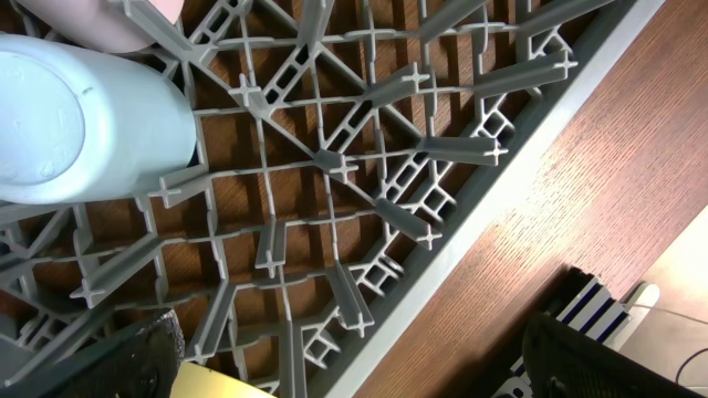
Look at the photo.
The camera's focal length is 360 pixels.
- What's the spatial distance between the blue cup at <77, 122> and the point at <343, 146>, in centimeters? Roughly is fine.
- Close to 14 cm.
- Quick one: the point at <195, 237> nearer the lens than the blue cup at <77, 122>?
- no
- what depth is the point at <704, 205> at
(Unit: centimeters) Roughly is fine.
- The depth is 31 cm.
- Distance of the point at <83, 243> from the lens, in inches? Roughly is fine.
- That's 8 in.
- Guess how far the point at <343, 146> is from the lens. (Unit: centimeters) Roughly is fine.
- About 23 cm from the camera.
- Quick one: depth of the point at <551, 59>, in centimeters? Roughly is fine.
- Close to 18 cm.
